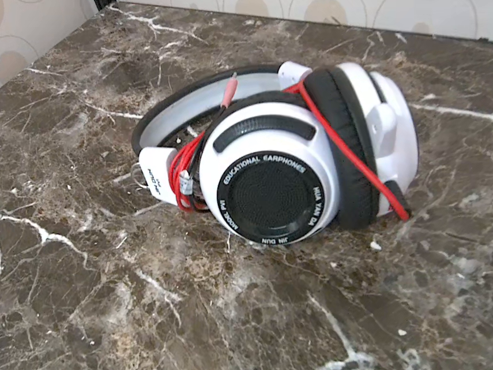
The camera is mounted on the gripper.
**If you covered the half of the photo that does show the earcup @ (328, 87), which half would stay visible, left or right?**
Left

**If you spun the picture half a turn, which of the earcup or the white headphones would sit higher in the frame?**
The white headphones

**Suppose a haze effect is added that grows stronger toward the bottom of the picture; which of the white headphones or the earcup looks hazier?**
The white headphones

